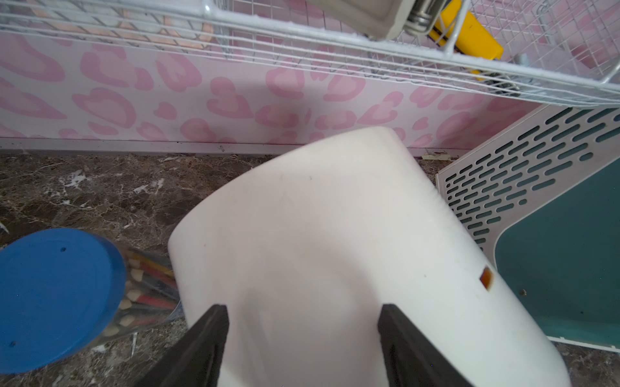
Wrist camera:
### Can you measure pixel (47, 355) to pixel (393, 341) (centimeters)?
16.5 cm

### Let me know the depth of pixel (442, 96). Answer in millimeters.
345 mm

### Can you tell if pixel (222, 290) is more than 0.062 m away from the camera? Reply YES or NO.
YES

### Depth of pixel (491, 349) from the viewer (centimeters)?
10.1 cm

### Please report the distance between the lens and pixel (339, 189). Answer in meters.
0.118 m

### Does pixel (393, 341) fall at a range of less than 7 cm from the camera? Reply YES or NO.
NO

